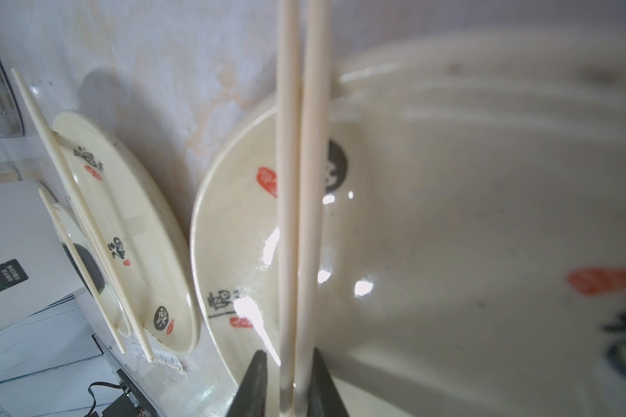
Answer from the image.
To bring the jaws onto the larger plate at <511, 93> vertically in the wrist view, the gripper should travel 9 cm up.
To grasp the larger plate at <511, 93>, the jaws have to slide right.
